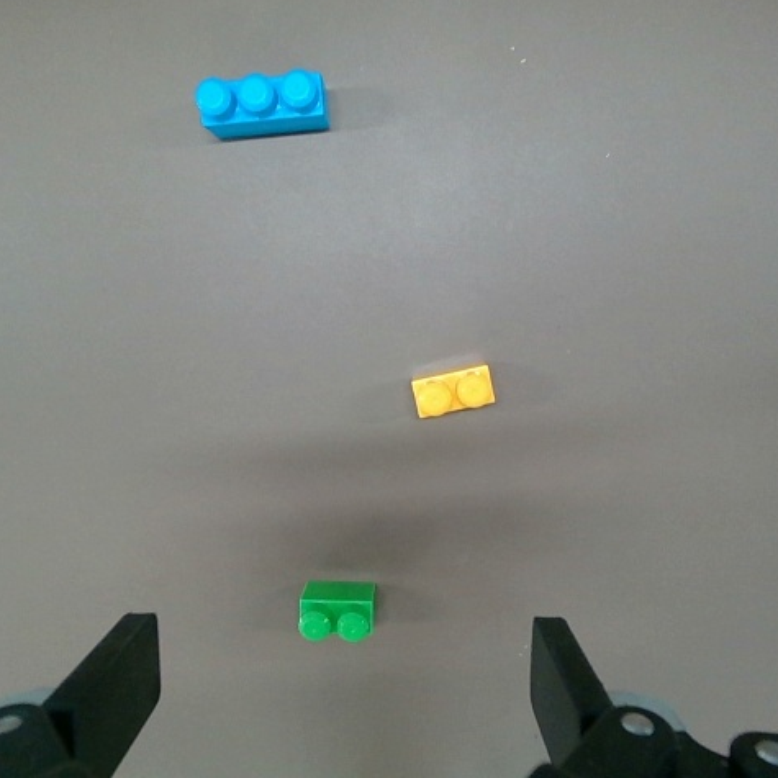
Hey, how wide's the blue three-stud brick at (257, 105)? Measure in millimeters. 48 millimeters
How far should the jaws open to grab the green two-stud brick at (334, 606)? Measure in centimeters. 4.3 centimeters
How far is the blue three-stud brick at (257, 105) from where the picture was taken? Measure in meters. 0.466 meters
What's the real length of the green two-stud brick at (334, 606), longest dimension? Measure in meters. 0.062 meters
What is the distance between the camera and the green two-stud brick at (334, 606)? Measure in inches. 21.0 inches
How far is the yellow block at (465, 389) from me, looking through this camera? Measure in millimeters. 496 millimeters
